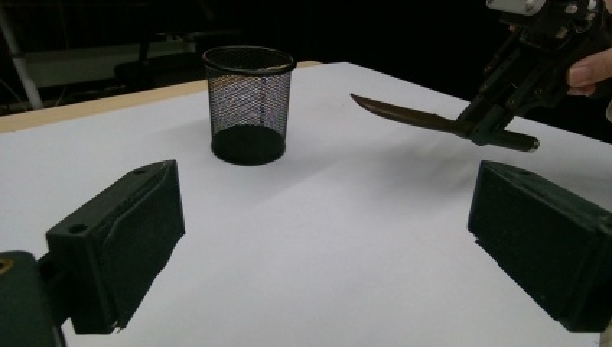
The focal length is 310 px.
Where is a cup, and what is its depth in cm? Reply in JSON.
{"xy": [246, 132], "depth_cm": 30.4}
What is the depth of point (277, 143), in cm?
32.9
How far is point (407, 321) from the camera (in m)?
0.20
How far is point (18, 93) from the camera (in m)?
1.43
